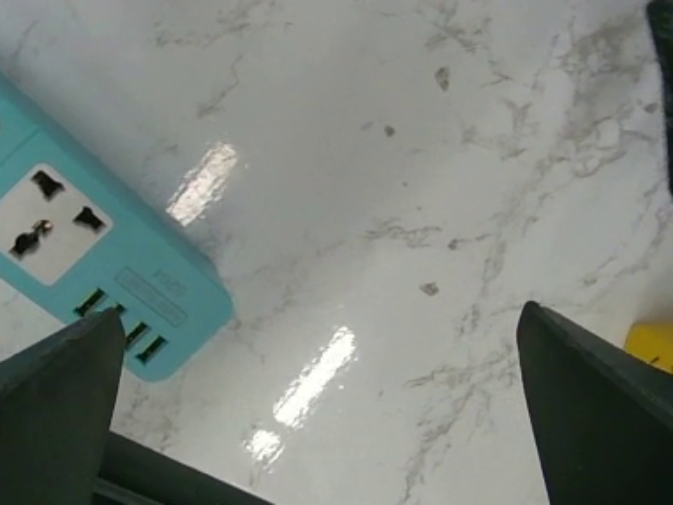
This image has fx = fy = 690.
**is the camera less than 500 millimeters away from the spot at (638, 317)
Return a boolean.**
True

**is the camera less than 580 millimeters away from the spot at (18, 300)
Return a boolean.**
True

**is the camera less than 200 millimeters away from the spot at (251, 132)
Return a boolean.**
False

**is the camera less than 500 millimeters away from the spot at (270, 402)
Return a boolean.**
True

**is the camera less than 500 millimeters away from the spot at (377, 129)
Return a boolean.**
True

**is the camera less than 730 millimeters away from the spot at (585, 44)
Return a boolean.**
True

